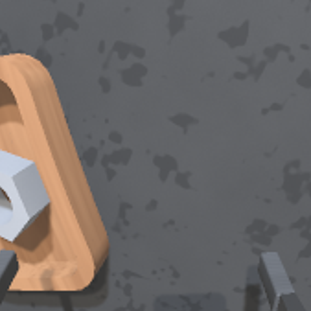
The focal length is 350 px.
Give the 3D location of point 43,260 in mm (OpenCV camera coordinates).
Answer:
(-56, 52, 163)

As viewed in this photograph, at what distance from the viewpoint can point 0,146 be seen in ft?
0.483

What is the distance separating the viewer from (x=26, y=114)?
12.2cm

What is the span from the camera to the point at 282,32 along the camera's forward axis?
0.106 meters

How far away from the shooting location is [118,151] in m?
0.136

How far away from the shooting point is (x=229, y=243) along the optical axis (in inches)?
5.37

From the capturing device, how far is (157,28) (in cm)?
11.6

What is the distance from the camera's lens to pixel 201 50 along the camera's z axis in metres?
0.115

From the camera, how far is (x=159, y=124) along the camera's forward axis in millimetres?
128

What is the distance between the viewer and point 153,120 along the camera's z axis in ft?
0.419
